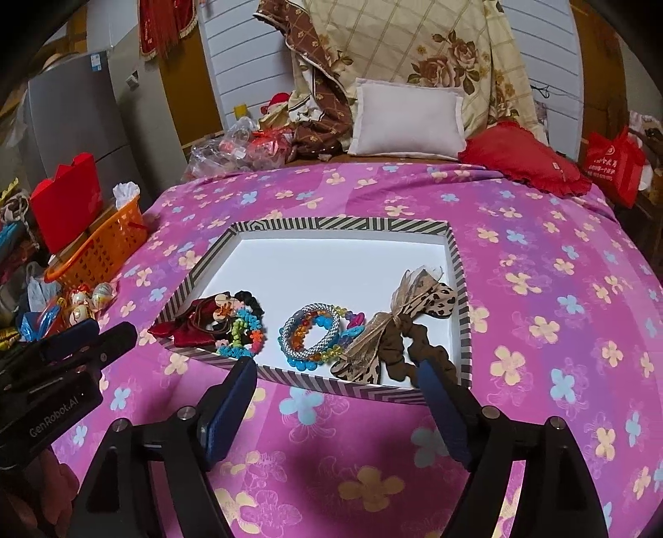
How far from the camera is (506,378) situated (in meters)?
0.184

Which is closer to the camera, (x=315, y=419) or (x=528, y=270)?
(x=315, y=419)

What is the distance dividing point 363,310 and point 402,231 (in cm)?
13.2

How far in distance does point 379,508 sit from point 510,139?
88.0 cm

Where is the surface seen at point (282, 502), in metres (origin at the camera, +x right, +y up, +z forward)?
(-0.039, -0.159, 0.143)

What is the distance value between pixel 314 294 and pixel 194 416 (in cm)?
22.7

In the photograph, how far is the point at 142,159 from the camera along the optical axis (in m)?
1.169

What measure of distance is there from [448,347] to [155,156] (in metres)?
1.831

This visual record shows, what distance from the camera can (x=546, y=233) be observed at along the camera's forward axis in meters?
0.319

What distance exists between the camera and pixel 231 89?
867mm

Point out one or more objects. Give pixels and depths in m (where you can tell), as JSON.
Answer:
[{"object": "brown scrunchie", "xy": [410, 343]}, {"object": "colourful flower-bead bracelet", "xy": [244, 335]}, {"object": "leopard-print bow", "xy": [422, 298], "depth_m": 0.232}, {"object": "orange basket", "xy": [99, 248]}, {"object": "white floor", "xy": [331, 265], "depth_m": 0.323}, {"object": "red bow", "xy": [186, 327], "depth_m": 0.231}]

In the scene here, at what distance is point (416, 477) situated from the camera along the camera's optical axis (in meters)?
0.145

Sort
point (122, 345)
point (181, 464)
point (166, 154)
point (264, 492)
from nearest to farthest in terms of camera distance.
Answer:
point (181, 464), point (122, 345), point (264, 492), point (166, 154)

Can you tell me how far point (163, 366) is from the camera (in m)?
0.247

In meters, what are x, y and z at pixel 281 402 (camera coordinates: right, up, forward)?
(-0.046, -0.095, 0.207)

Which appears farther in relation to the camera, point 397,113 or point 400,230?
point 397,113

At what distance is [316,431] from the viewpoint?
7.30 inches

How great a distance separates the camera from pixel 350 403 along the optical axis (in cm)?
19.9
